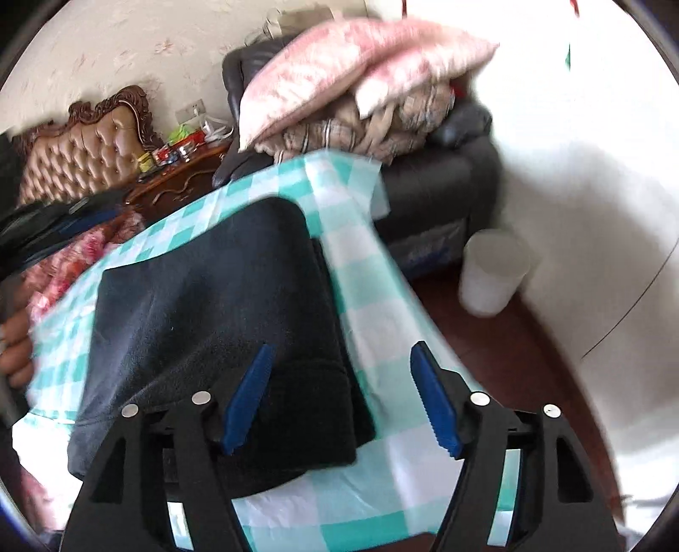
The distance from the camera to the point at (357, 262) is 27 cm.
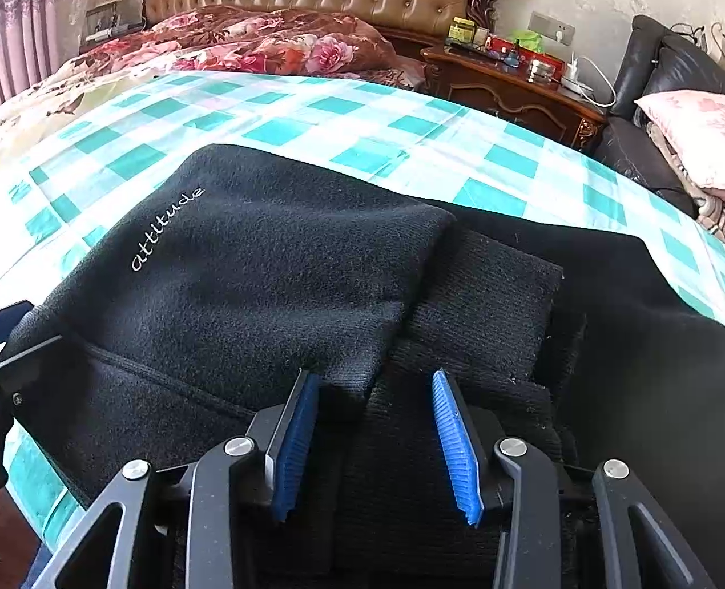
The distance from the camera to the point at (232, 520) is 5 cm.
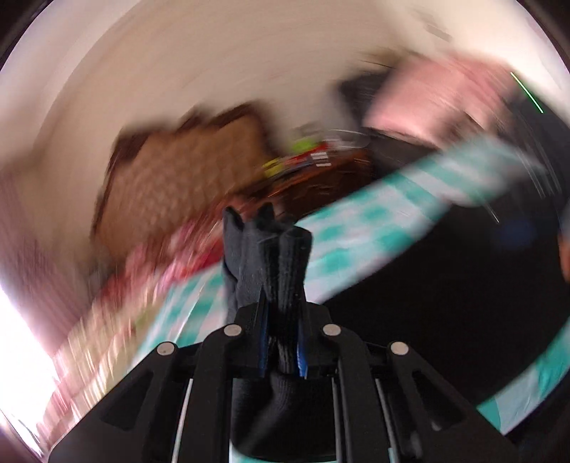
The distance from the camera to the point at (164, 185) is 152 cm.
